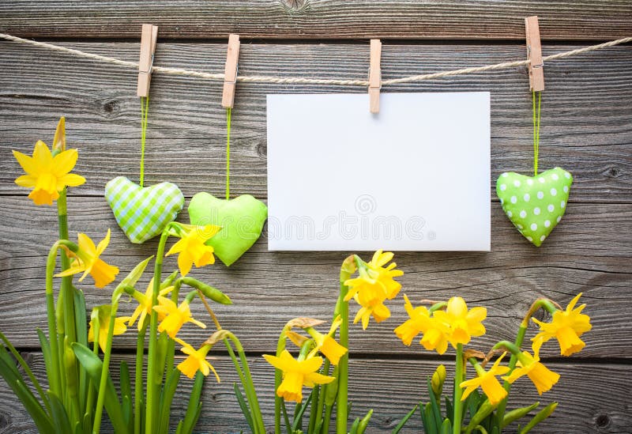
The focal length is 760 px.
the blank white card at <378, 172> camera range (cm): 62.0
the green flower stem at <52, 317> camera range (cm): 54.0
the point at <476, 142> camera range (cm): 61.8
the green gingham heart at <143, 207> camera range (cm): 61.5
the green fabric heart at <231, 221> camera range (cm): 61.7
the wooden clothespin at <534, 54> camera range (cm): 62.3
